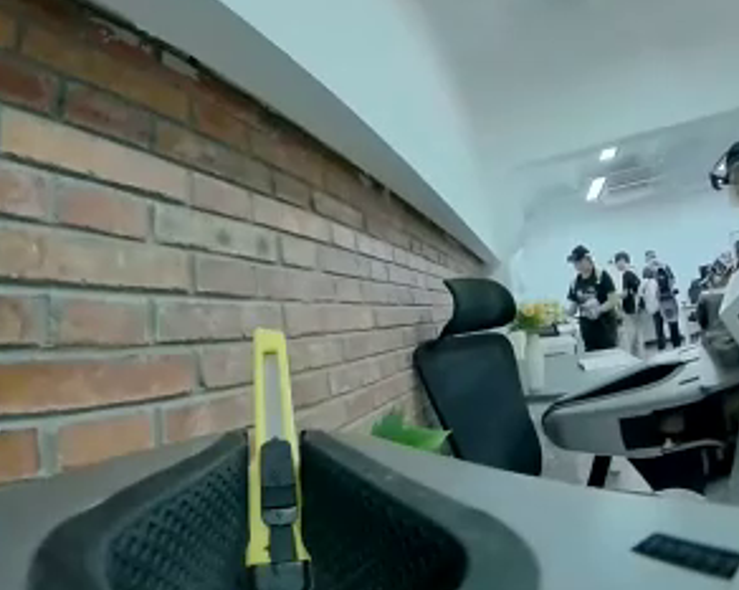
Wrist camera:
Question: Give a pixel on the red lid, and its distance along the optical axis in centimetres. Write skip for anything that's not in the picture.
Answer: skip

